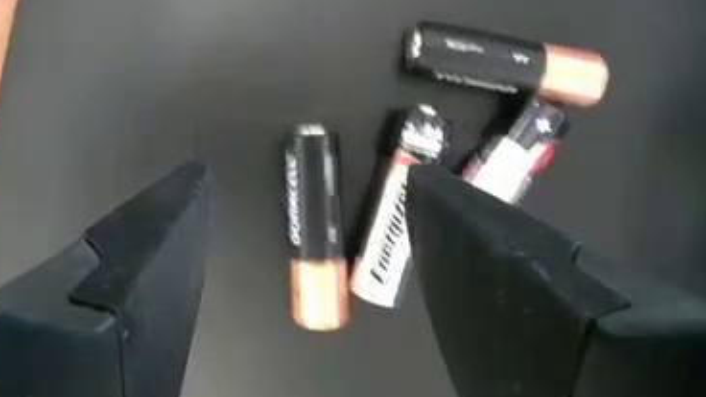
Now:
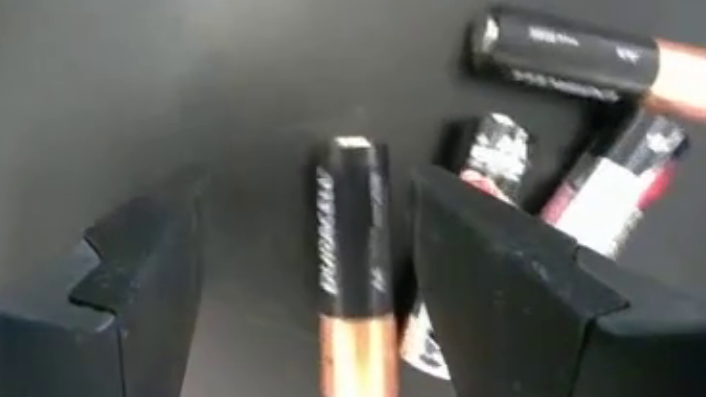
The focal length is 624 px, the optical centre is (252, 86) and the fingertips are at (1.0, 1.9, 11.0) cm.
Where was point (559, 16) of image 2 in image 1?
[470, 30]
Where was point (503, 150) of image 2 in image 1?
[425, 134]
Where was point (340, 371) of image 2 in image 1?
[305, 301]
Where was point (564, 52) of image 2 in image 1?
[473, 58]
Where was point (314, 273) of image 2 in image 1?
[285, 228]
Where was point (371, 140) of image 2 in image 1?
[325, 129]
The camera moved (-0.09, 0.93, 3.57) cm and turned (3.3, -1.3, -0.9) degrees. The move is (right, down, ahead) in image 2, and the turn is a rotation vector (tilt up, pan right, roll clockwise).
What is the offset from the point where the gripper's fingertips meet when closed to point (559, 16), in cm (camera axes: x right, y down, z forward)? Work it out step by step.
Same point in image 1: (470, 30)
Lens distortion: small
Corrected for the turn = (470, 30) rotated by (-3.3, 1.3, 0.9) degrees = (486, 69)
Parallax in x = 486 − 559 = -73 px
Pixels from centre = 486 − 252 = 234 px
Depth = (focal length × move right − pixels from centre × move ahead) ÷ parallax = (624 × (-0.09) − 234 × 3.57) ÷ (-73) = (-56.16 − 835.38) ÷ (-73) = -891.54 ÷ (-73) = 12.2 cm
Right of the camera = (x − centre x) × depth ÷ focal length = (559 − 252) × 12.2 ÷ 624 = 6.0 cm
Down from the camera = (y − centre y) × depth ÷ focal length = (16 − 86) × 12.2 ÷ 624 = -1.4 cm
From the fingertips = (right, down, depth) − fingertips = (6.0, -1.4, 12.2) − (1.0, 1.9, 11.0) = (5.0, -3.3, 1.2) cm
Between the fingers? no
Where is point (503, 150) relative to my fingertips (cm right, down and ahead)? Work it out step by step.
Same point in image 1: (425, 134)
Lens distortion: small
Corrected for the turn = (425, 134) rotated by (-3.3, 1.3, 0.9) degrees = (440, 174)
Parallax in x = 440 − 503 = -63 px
Pixels from centre = 440 − 252 = 188 px
Depth = (focal length × move right − pixels from centre × move ahead) ÷ parallax = (624 × (-0.09) − 188 × 3.57) ÷ (-63) = (-56.16 − 671.16) ÷ (-63) = -727.32 ÷ (-63) = 11.5 cm
Right of the camera = (x − centre x) × depth ÷ focal length = (503 − 252) × 11.5 ÷ 624 = 4.6 cm
Down from the camera = (y − centre y) × depth ÷ focal length = (150 − 86) × 11.5 ÷ 624 = 1.2 cm
From the fingertips = (right, down, depth) − fingertips = (4.6, 1.2, 11.5) − (1.0, 1.9, 11.0) = (3.6, -0.7, 0.5) cm
Between the fingers? maybe
